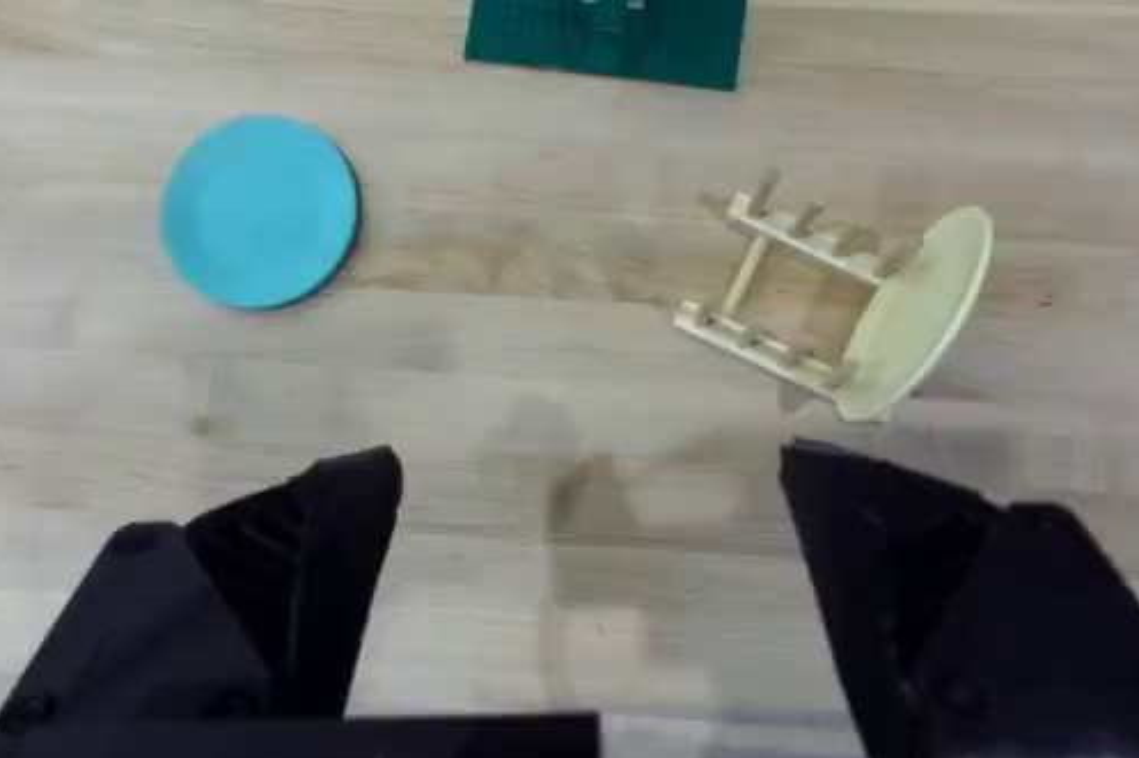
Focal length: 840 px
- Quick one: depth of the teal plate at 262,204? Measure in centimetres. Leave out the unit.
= 48.7
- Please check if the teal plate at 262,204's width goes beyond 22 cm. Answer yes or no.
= No.
